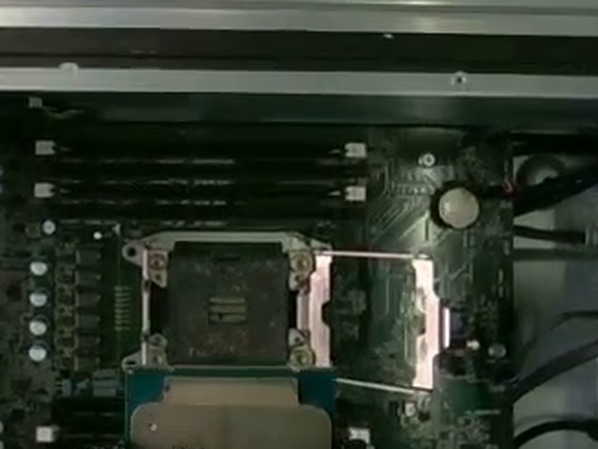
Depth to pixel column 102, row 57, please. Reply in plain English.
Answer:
The depth of pixel column 102, row 57 is 8.0in.
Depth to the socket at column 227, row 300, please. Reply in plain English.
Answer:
The depth of the socket at column 227, row 300 is 14.1in.
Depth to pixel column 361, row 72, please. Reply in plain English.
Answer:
The depth of pixel column 361, row 72 is 8.6in.
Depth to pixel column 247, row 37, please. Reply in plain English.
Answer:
The depth of pixel column 247, row 37 is 8.3in.
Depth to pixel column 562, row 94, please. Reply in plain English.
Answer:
The depth of pixel column 562, row 94 is 9.0in.
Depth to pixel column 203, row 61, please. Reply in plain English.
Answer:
The depth of pixel column 203, row 61 is 8.2in.
